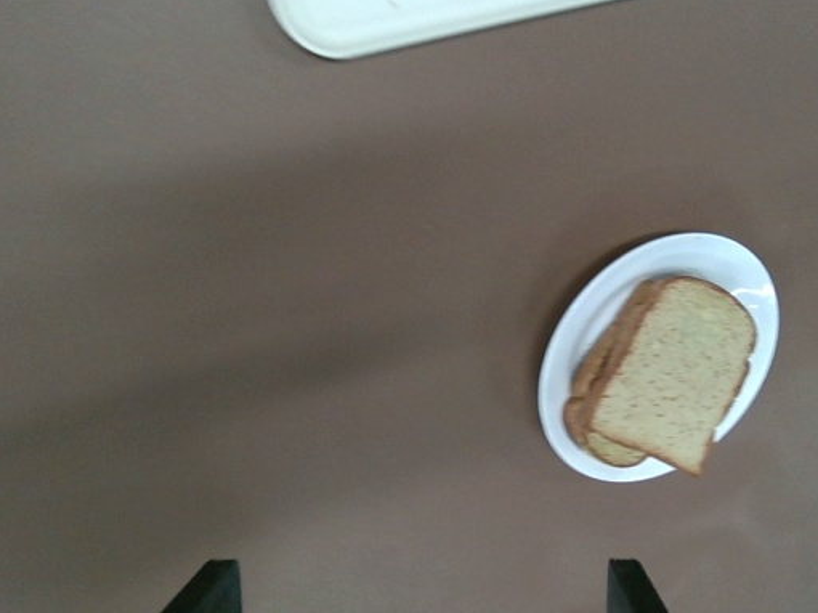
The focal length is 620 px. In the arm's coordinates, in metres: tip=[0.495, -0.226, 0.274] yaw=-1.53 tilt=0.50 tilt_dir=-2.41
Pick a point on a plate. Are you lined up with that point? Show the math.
Plate: pixel (573, 368)
Going straight down, the gripper lands at: (304, 252)
Error right in the picture: about 0.191 m
Error up in the picture: about -0.114 m
Picture right, in the arm's axes = (cos(yaw), sin(yaw)) = (cos(-1.53), sin(-1.53)) = (0.041, -0.999)
Picture up, in the arm's axes = (-sin(yaw), cos(yaw)) = (0.999, 0.041)
Move = error right * picture right + error up * picture up = 0.191 * (0.041, -0.999) + (-0.114) * (0.999, 0.041) = (-0.106, -0.195) m
New position = tip + move = (0.495, -0.226) + (-0.106, -0.195) = (0.389, -0.421) m
Distance to move = sqrt((-0.106)^2 + (-0.195)^2) = 0.222 m
Lined up (within 0.02 m)? 0.222 >= 0.02, so no
